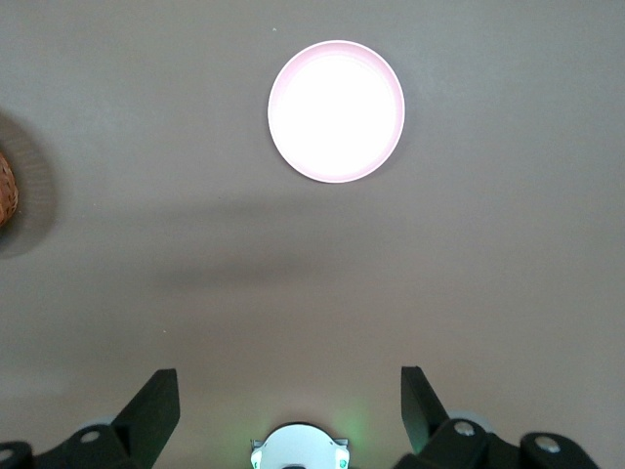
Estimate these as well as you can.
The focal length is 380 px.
[INFO] measured distance the spot at <499, 180> to the spot at <315, 195> (centimeters): 28.3
[INFO] depth of the spot at <499, 180> (centimeters): 57.7
[INFO] the spot at <391, 48> depth estimate (centimeters): 53.7
[INFO] the spot at <214, 376> camera range (centimeters): 68.7
[INFO] the spot at <94, 158> z distance from camera (centimeters): 59.4
[INFO] camera range to the spot at <301, 314> (centimeters): 64.8
[INFO] sensor-to-spot at <315, 195> distance (centimeters): 59.5
